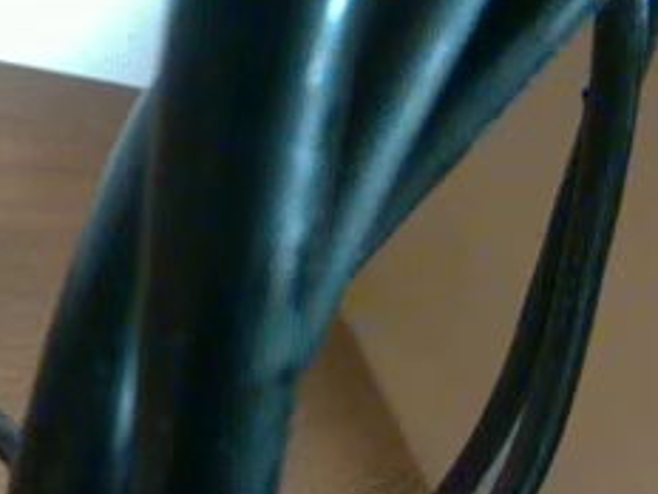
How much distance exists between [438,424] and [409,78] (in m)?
0.831

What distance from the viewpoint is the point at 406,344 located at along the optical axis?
892 mm

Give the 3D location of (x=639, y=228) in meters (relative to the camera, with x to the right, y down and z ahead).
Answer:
(0.237, -0.013, 0.792)

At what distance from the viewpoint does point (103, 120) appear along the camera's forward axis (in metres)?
0.749

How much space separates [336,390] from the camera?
2.703ft

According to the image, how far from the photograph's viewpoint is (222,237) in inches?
2.45

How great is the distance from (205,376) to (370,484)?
0.752 m

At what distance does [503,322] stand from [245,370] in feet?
2.625

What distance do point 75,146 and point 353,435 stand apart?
0.341 m

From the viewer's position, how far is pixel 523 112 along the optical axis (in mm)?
839

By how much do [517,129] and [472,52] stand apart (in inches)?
31.00

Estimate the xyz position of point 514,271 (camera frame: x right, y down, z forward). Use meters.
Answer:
(0.153, 0.022, 0.843)

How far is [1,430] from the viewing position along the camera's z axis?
496 millimetres

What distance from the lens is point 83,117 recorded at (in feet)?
2.390

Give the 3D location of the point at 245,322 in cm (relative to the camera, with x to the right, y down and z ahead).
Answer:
(-0.6, 0.5, 6.4)

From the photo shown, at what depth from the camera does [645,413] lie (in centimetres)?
78.9

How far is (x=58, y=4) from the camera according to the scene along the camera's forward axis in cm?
64.3
